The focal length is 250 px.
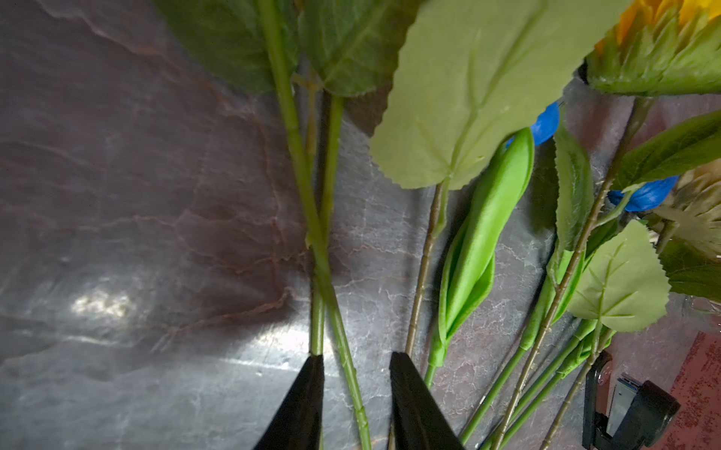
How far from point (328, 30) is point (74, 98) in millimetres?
69

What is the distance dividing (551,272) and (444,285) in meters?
0.097

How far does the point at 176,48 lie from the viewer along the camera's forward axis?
74mm

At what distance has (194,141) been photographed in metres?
0.080

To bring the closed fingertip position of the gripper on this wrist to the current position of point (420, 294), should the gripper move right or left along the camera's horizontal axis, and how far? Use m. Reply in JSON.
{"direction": "right", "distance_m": 0.034}

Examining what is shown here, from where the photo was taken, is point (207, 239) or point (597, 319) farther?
point (597, 319)

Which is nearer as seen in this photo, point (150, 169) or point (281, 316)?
point (150, 169)

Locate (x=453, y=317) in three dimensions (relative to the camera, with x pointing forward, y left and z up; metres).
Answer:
(0.135, -0.051, -0.047)

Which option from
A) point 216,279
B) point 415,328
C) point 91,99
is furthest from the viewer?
point 415,328

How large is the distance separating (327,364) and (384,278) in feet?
0.155

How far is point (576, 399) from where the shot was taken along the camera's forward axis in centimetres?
28.6

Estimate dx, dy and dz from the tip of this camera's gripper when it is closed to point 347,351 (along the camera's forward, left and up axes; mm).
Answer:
(25, 5, -7)

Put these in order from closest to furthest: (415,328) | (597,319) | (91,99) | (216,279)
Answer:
(91,99), (216,279), (415,328), (597,319)

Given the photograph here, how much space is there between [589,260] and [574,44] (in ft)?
0.580

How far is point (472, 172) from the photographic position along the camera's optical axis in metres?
0.106

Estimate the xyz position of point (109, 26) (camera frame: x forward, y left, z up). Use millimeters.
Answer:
(67, 66, 49)

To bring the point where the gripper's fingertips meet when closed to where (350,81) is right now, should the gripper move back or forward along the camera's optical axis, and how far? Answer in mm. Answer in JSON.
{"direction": "back", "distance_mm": 25}

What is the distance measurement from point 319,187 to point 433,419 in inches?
3.07

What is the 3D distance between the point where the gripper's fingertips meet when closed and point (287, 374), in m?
0.038

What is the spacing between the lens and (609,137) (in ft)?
0.625

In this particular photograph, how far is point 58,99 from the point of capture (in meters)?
0.066

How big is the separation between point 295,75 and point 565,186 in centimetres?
15.6

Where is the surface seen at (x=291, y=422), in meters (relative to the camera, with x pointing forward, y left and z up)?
(0.064, 0.017, -0.047)

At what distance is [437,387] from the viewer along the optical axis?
6.47 inches

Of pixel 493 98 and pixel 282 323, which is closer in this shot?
pixel 493 98

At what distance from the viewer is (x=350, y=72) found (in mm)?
69

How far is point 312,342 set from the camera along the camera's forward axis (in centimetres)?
11.4
